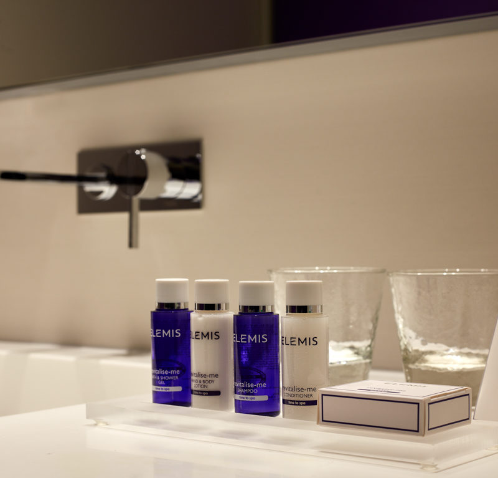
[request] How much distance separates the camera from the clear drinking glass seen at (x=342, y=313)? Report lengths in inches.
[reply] 33.5 in
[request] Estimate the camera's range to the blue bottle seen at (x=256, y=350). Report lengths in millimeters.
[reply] 771 mm
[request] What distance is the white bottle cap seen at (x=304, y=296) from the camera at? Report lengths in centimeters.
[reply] 76.5 cm
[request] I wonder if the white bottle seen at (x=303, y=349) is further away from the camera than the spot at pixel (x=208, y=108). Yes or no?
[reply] no
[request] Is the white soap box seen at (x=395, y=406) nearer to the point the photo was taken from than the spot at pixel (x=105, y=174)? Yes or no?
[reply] yes
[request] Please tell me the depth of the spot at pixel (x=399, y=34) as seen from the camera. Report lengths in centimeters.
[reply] 94.9 cm
